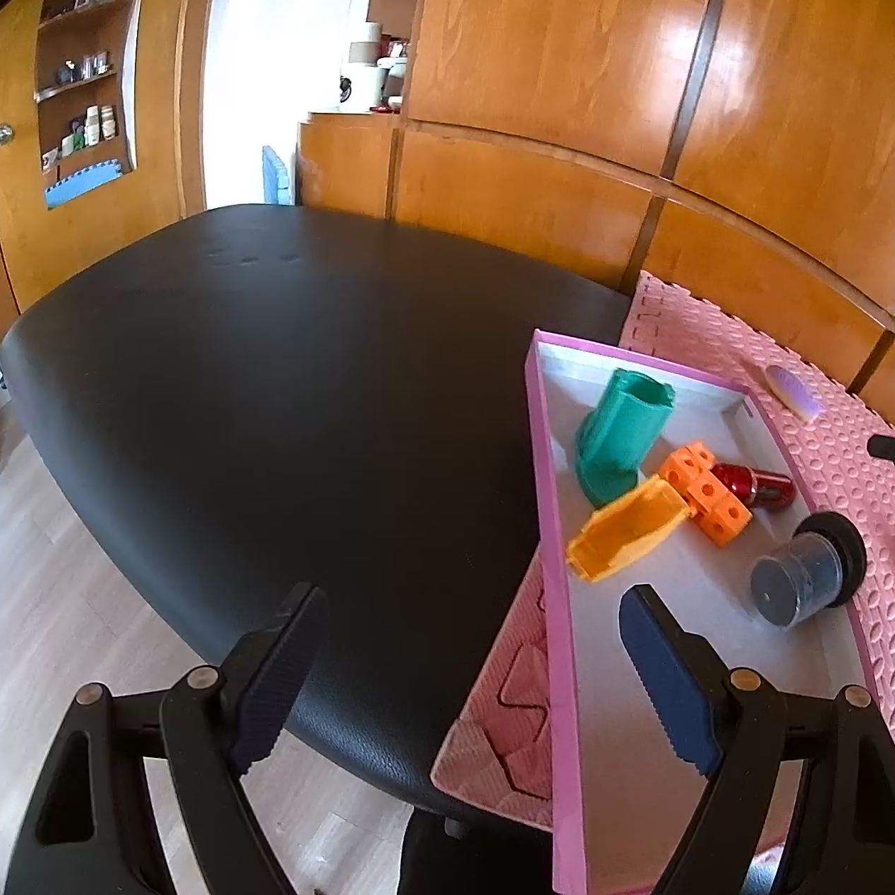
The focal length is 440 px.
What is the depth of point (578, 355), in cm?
28.0
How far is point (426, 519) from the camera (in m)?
0.23
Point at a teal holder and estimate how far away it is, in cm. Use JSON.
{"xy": [615, 438], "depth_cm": 21.6}
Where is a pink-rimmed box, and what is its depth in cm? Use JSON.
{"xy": [627, 797], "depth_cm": 12.7}
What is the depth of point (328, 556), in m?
0.21
